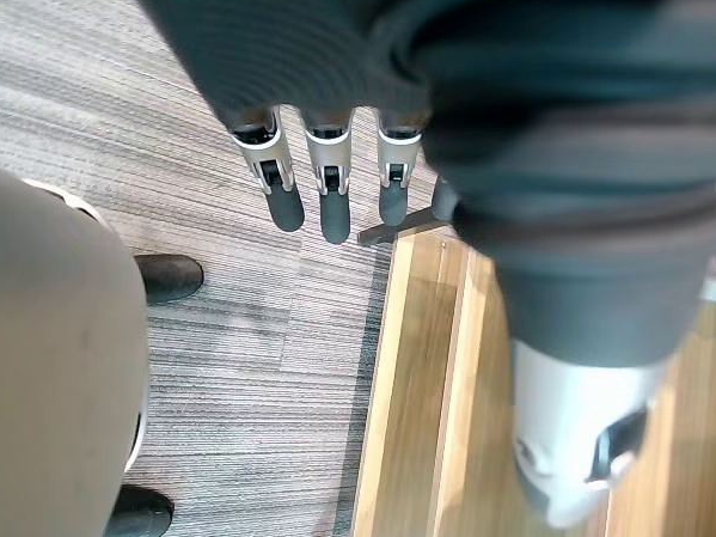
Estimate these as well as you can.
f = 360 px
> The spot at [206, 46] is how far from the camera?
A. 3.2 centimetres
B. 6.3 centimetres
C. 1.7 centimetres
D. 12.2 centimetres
B
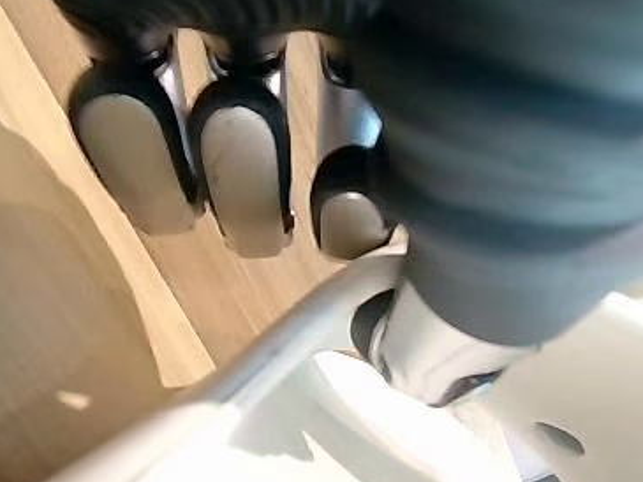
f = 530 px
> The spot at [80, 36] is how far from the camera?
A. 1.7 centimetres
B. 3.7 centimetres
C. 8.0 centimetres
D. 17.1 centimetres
C
